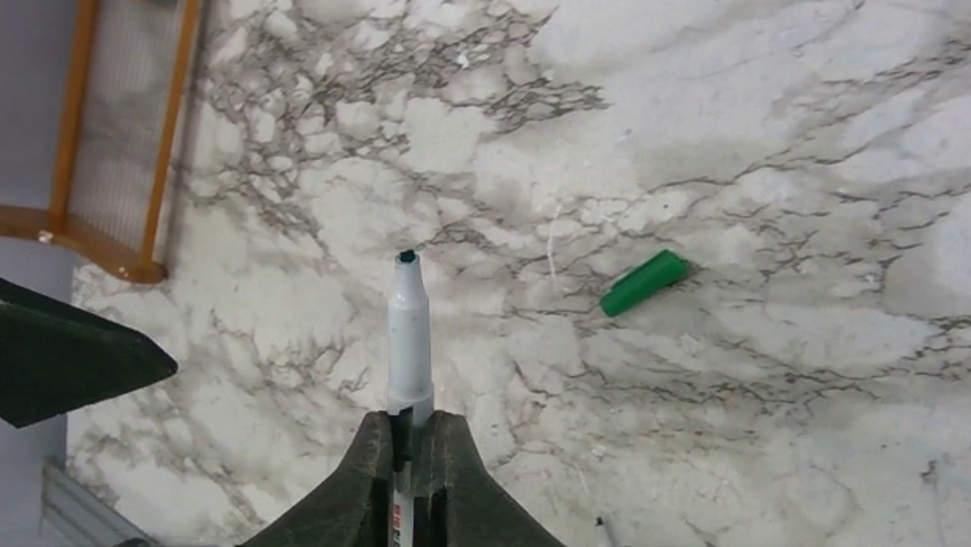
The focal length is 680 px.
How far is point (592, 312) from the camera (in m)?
0.33
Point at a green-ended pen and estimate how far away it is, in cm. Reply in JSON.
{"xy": [411, 345], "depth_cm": 13.2}
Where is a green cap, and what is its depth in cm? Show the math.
Location: (644, 282)
Edge pixels: (599, 305), (684, 259)
Apparent size = √((684 − 599)² + (305 − 259)²) = 97 px
Physical size ≈ 4.3 cm
Distance from the camera = focal length × physical size ÷ apparent size = 680 × 4.3 ÷ 97 = 30.1 cm
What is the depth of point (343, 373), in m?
0.43
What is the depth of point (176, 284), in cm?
55.1
